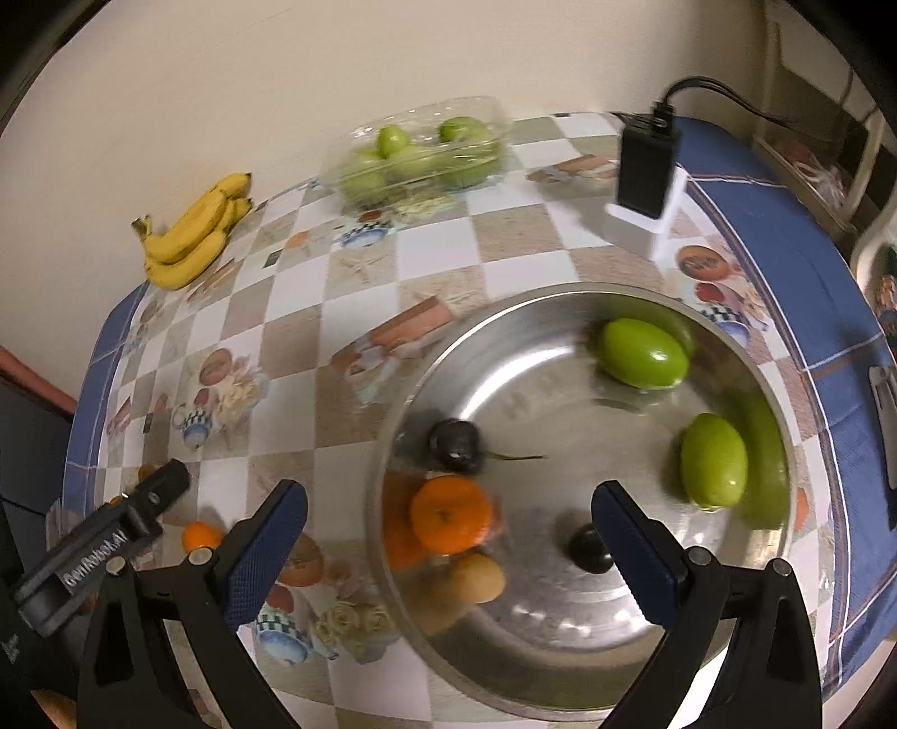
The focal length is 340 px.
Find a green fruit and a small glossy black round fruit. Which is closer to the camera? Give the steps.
Green fruit: at (715, 454), depth ≈ 12.9 cm
Small glossy black round fruit: at (453, 441), depth ≈ 18.0 cm
Comparison: 12.9 < 18.0
Closer: green fruit
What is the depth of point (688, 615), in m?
0.044
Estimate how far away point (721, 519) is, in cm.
13.9
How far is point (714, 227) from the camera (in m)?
0.214
